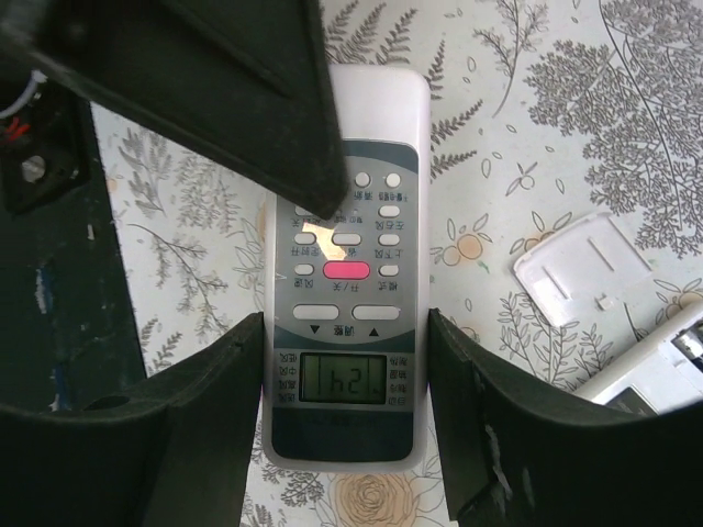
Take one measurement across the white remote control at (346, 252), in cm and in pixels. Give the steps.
Actual size ≈ 12.8 cm
Edge pixels: (343, 471), (350, 66)
Size in the image = sqrt((350 - 343)^2 + (471 - 66)^2) = 405 px
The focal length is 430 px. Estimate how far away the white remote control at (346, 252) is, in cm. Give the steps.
Distance = focal length * actual size / size in the image = 430 * 12.8 / 405 = 13.6 cm
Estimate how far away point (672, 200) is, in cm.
18.8
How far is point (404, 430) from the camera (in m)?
0.133
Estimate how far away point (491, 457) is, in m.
0.078
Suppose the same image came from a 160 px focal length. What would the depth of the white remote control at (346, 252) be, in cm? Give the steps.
Distance = focal length * actual size / size in the image = 160 * 12.8 / 405 = 5.1 cm
